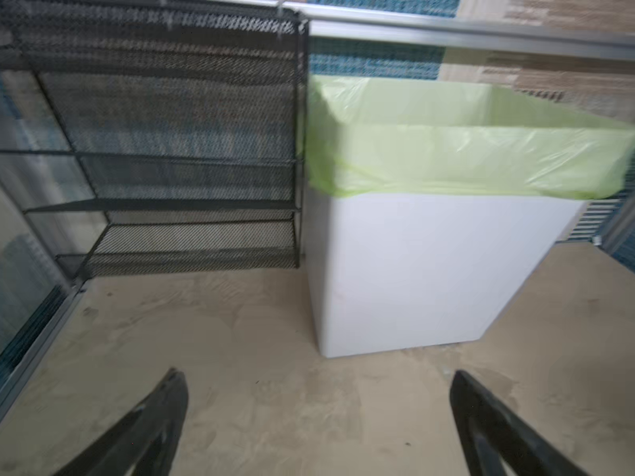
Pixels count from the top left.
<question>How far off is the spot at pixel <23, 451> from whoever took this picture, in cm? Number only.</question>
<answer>29.6</answer>
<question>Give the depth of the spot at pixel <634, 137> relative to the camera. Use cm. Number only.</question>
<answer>23.1</answer>
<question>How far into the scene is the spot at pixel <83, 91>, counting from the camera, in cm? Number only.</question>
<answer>35.2</answer>
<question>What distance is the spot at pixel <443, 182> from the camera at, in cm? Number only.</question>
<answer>22.7</answer>
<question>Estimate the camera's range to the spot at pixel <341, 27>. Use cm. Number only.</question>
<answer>33.1</answer>
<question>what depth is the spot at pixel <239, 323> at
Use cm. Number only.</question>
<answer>42.9</answer>
